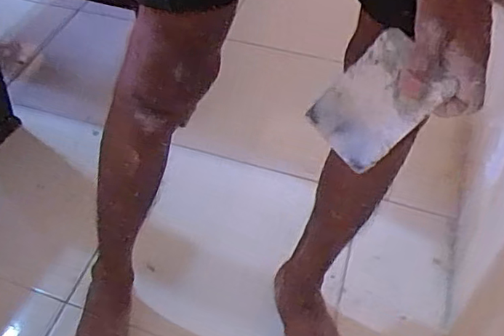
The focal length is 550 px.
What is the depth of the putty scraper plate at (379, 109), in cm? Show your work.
Edge pixels: (318, 133), (412, 40)
True size: about 11.1 cm
Size in pixels = sqrt((412 - 318)^2 + (133 - 40)^2) = 132 px
Depth = focal length * true size / size in pixels = 550 * 11.1 / 132 = 46.2 cm
